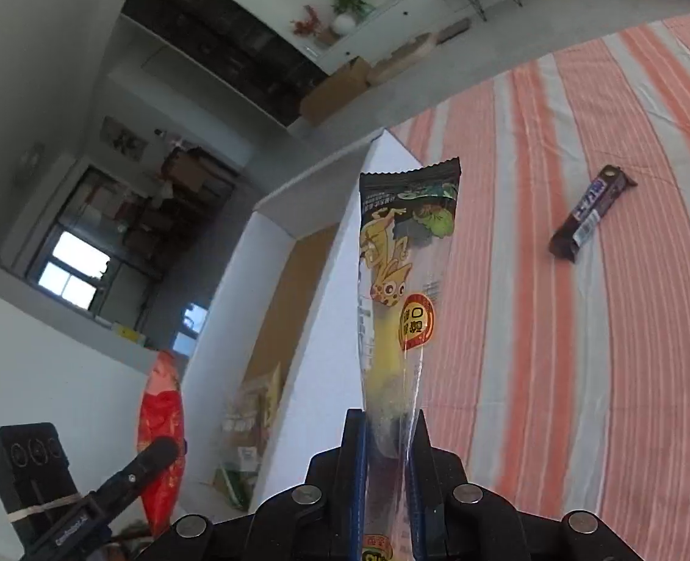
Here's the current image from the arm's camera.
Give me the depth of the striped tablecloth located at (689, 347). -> 16.1 cm
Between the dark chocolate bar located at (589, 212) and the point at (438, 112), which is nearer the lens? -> The dark chocolate bar located at (589, 212)
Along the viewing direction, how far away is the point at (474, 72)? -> 162.6 cm
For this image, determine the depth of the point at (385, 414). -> 10.8 cm
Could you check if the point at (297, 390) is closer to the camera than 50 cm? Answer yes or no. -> Yes
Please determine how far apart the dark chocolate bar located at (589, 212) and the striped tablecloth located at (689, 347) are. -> 13.4 cm
